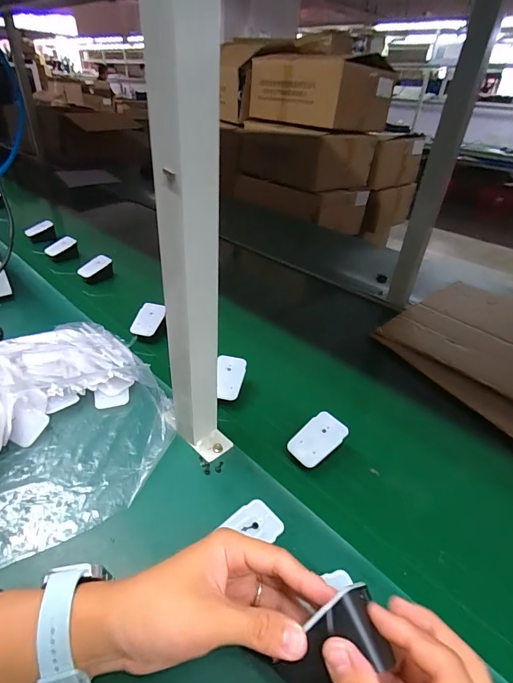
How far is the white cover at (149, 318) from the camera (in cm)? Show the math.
Edge pixels: (157, 304), (138, 336)
Actual size ≈ 6.5 cm
Apparent size = √((157 - 138)² + (336 - 304)²) = 37 px
Focal length ≈ 360 px
Depth = focal length × actual size / apparent size = 360 × 6.5 / 37 = 63.2 cm
